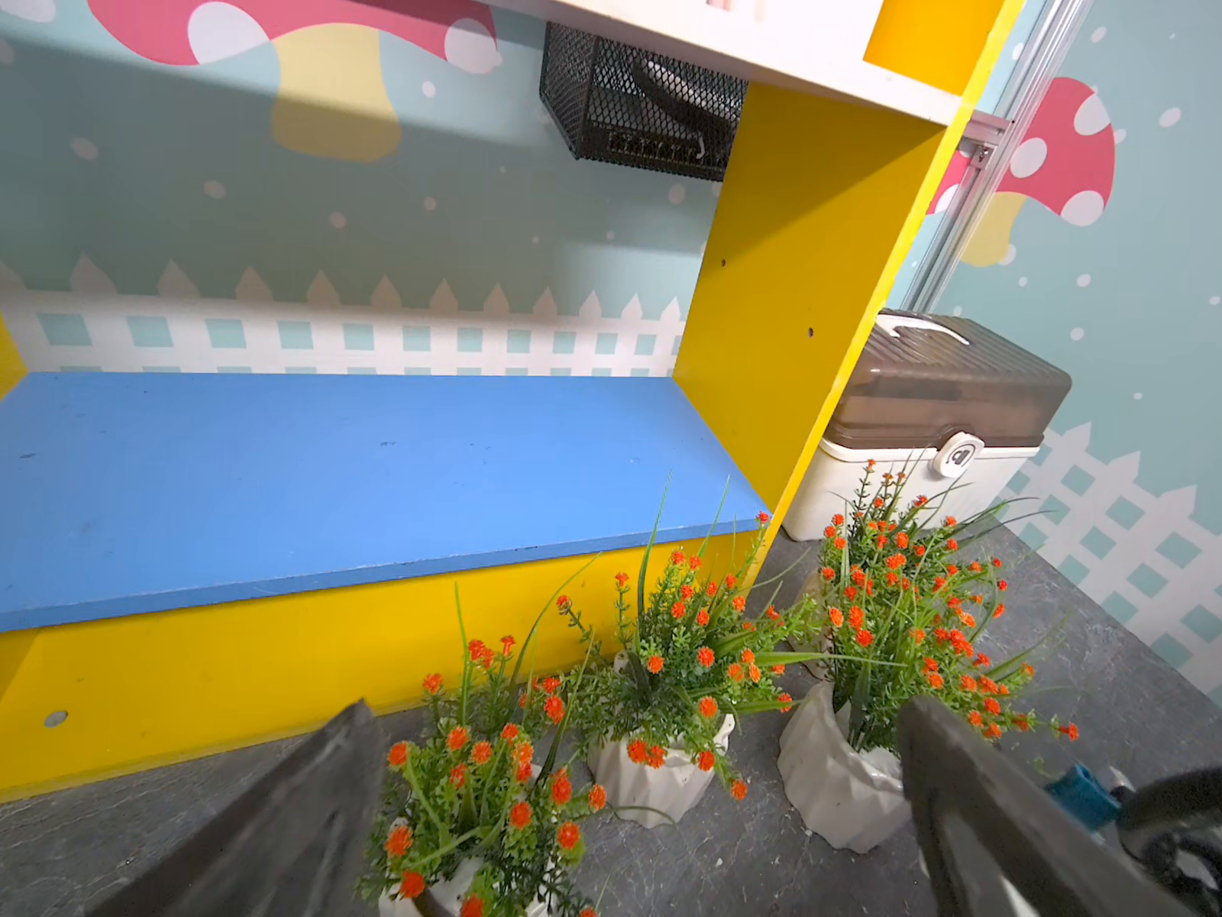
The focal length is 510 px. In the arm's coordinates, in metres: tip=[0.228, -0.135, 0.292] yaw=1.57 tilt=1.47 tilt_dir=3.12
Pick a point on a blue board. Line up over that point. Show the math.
Blue board: pixel (148, 491)
Where the gripper would land: below the picture
Gap right in the picture ≈ -0.251 m
Gap up in the picture ≈ 0.177 m
Picture right, in the arm's axes = (cos(yaw), sin(yaw)) = (cos(1.57), sin(1.57)) = (0.001, 1.000)
Picture up, in the arm's axes = (-sin(yaw), cos(yaw)) = (-1.000, 0.001)
Move = gap right · picture right + gap up · picture up = -0.251 · (0.001, 1.000) + 0.177 · (-1.000, 0.001) = (-0.177, -0.251) m
Target = tip + move = (0.228, -0.135) + (-0.177, -0.251) = (0.051, -0.386) m
Distance to move = √((-0.177)² + (-0.251)²) = 0.307 m
Lined up to begin with (within 0.02 m)? 0.307 ≥ 0.02, so no
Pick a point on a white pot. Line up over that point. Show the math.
White pot: pixel (845, 791)
Where the gripper would land: below the picture
Gap right in the picture ≈ 0.187 m
Gap up in the picture ≈ 0.111 m
Picture right, in the arm's axes = (cos(yaw), sin(yaw)) = (cos(1.57), sin(1.57)) = (0.001, 1.000)
Picture up, in the arm's axes = (-sin(yaw), cos(yaw)) = (-1.000, 0.001)
Move = gap right · picture right + gap up · picture up = 0.187 · (0.001, 1.000) + 0.111 · (-1.000, 0.001) = (-0.111, 0.187) m
Target = tip + move = (0.228, -0.135) + (-0.111, 0.187) = (0.117, 0.052) m
Distance to move = √((-0.111)² + 0.187²) = 0.217 m
Lined up to begin with (within 0.02 m)? 0.217 ≥ 0.02, so no
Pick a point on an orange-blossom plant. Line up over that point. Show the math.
Orange-blossom plant: pixel (906, 606)
Where the gripper would land: below the picture
Gap right in the picture ≈ 0.186 m
Gap up in the picture ≈ 0.151 m
Picture right, in the arm's axes = (cos(yaw), sin(yaw)) = (cos(1.57), sin(1.57)) = (0.001, 1.000)
Picture up, in the arm's axes = (-sin(yaw), cos(yaw)) = (-1.000, 0.001)
Move = gap right · picture right + gap up · picture up = 0.186 · (0.001, 1.000) + 0.151 · (-1.000, 0.001) = (-0.151, 0.186) m
Target = tip + move = (0.228, -0.135) + (-0.151, 0.186) = (0.077, 0.051) m
Distance to move = √((-0.151)² + 0.186²) = 0.240 m
Lined up to begin with (within 0.02 m)? 0.240 ≥ 0.02, so no
